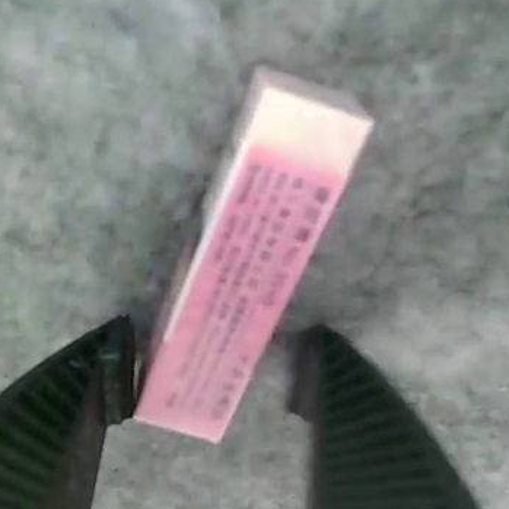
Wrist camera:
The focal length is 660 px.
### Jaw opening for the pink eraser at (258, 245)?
About 17 millimeters.

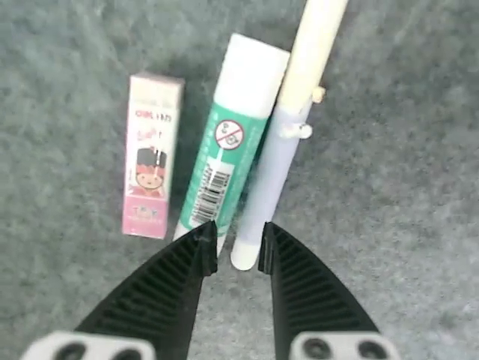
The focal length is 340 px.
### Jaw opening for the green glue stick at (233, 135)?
About 20 millimeters.

